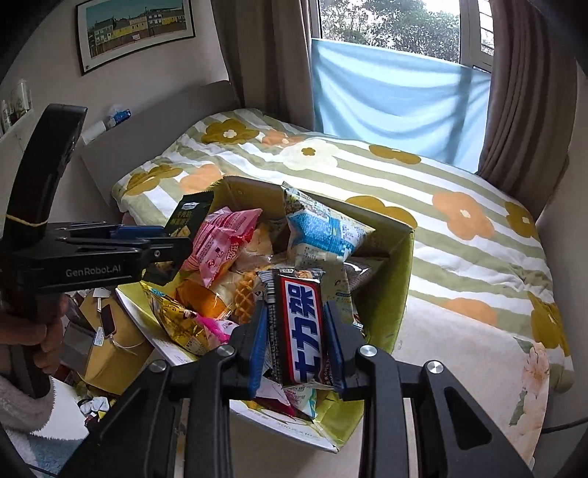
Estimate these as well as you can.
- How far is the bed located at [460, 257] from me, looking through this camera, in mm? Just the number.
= 569
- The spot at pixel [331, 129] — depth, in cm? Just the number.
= 133.7
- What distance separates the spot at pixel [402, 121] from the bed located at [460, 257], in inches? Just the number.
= 38.1
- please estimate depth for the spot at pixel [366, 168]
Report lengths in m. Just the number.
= 0.881
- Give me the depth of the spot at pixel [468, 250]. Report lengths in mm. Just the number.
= 581
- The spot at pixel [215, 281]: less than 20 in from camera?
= yes
